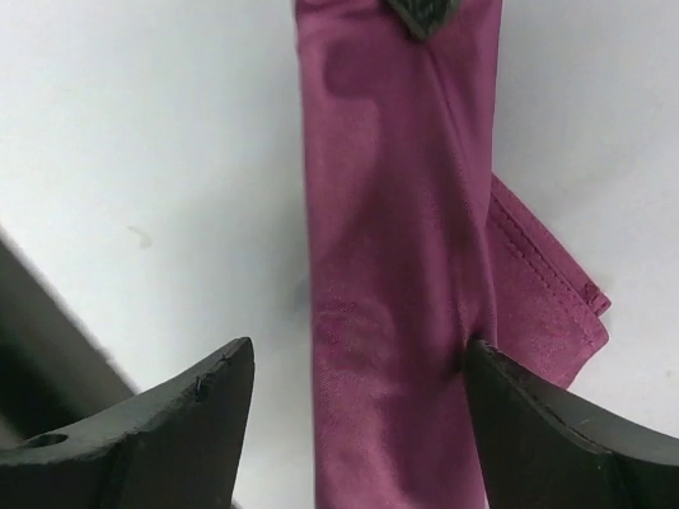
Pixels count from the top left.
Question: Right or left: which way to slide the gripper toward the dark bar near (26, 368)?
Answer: Left.

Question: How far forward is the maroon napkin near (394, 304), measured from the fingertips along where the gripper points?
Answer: 0.9 centimetres.

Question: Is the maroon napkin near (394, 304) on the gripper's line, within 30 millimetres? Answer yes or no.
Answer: Yes.

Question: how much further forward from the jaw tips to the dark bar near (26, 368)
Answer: 0.7 centimetres.

